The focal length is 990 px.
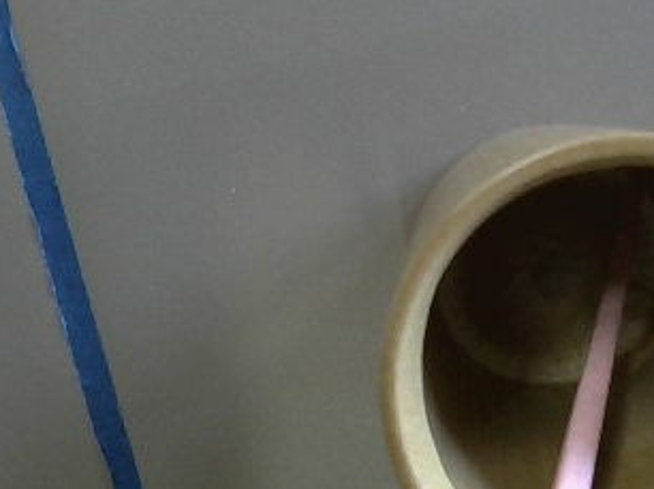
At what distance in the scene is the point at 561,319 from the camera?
0.890 feet

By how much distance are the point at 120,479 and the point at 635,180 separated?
17.6 centimetres

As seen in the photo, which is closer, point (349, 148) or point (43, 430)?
point (349, 148)

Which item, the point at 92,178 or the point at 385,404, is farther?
the point at 92,178

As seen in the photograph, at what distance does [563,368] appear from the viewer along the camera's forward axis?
0.889 ft

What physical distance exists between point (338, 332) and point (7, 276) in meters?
0.099

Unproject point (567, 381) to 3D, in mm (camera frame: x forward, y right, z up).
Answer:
(270, 67, -38)

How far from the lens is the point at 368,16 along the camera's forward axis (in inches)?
10.92

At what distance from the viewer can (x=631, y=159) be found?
153mm

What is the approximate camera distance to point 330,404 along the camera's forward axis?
295 mm

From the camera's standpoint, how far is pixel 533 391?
26.4cm

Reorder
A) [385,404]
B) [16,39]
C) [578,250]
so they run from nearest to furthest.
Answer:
1. [385,404]
2. [578,250]
3. [16,39]

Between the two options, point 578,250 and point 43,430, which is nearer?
point 578,250

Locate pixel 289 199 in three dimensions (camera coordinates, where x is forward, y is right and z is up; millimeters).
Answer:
(288, -11, 13)

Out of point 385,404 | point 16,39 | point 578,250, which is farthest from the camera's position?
point 16,39

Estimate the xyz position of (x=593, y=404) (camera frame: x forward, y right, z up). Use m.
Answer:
(0.198, 0.054, -0.033)

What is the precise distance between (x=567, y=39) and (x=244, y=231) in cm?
10.7

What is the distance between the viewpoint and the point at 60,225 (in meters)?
0.297

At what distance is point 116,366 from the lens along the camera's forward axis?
0.987 ft

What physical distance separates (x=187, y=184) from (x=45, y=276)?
0.166 feet

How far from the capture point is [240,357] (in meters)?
0.296

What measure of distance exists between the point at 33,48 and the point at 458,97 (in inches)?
4.81

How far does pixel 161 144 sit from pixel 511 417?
12.7cm
